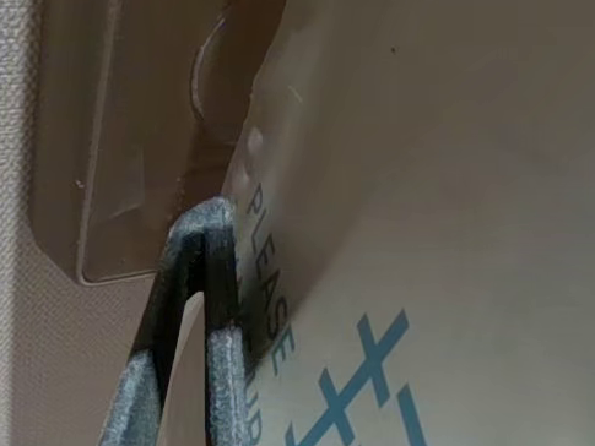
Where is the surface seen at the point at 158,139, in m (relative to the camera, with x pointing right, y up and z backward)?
(-0.026, 0.016, -0.150)

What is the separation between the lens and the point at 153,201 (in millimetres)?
158

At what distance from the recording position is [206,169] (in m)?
0.157

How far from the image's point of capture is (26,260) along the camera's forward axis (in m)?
0.177

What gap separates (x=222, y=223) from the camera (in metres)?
0.132

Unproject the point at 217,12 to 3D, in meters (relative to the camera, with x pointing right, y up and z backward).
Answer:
(-0.014, 0.035, -0.135)

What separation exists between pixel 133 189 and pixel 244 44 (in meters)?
0.037

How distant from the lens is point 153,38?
0.135 meters

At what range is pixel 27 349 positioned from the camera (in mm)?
199

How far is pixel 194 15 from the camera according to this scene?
0.134 metres

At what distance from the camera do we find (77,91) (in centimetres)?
14.1

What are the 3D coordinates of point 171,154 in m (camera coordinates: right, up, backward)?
(-0.025, 0.013, -0.153)

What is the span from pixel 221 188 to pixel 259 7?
3.8cm

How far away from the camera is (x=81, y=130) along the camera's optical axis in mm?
146

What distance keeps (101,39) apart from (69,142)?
0.025 metres
